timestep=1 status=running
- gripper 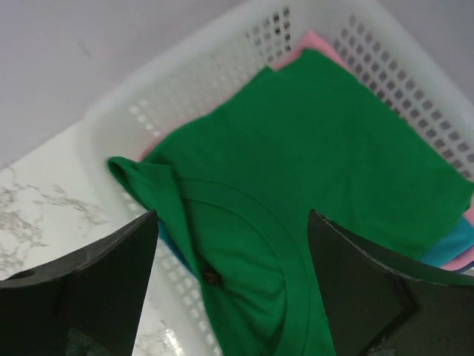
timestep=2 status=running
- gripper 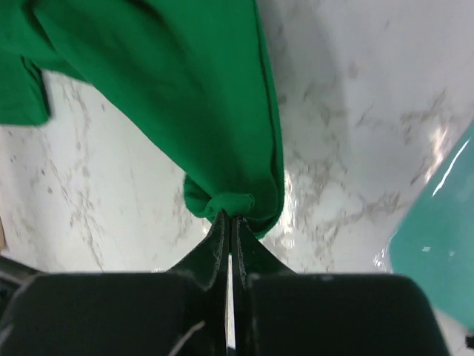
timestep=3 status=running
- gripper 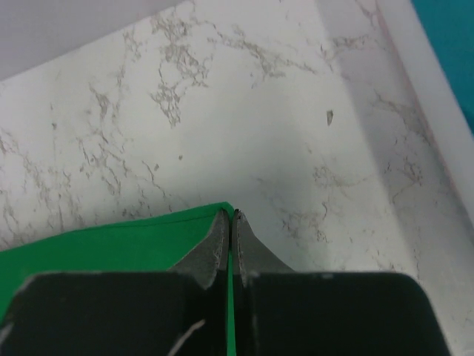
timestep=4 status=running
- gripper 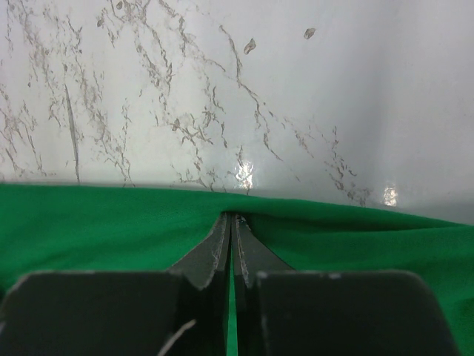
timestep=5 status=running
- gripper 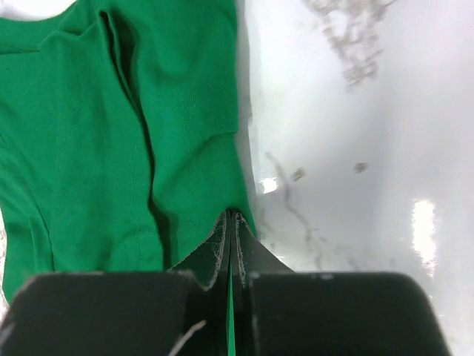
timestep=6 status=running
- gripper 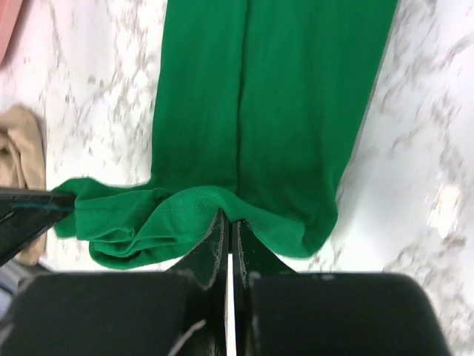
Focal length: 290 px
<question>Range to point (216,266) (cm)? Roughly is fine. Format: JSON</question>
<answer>{"estimate_cm": 8}</answer>
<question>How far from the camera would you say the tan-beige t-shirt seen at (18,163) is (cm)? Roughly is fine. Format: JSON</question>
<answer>{"estimate_cm": 43}</answer>
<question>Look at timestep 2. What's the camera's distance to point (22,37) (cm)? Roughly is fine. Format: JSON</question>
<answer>{"estimate_cm": 26}</answer>
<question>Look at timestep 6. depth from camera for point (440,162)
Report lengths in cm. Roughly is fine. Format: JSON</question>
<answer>{"estimate_cm": 19}</answer>
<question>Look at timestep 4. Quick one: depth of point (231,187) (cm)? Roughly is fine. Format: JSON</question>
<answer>{"estimate_cm": 15}</answer>
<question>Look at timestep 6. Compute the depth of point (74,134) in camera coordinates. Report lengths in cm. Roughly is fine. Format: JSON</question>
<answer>{"estimate_cm": 40}</answer>
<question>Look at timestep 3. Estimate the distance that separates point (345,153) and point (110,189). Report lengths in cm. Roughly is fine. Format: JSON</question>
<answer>{"estimate_cm": 23}</answer>
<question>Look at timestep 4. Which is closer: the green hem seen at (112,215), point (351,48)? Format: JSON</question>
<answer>{"estimate": "point (351,48)"}</answer>
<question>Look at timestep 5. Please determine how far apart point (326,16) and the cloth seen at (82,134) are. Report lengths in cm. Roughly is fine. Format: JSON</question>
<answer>{"estimate_cm": 16}</answer>
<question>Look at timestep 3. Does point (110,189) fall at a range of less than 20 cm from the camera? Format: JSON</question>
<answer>{"estimate": false}</answer>
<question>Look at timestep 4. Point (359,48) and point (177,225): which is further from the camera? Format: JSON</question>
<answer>{"estimate": "point (177,225)"}</answer>
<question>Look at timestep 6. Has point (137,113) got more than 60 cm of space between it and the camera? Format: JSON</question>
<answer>{"estimate": false}</answer>
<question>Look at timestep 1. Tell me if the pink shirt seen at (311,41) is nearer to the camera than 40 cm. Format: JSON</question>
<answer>{"estimate": true}</answer>
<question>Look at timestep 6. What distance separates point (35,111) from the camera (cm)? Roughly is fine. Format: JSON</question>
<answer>{"estimate_cm": 44}</answer>
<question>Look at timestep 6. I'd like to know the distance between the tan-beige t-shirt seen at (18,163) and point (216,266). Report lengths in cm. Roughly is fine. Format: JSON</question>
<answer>{"estimate_cm": 48}</answer>
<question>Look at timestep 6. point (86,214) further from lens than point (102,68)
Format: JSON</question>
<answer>{"estimate": false}</answer>
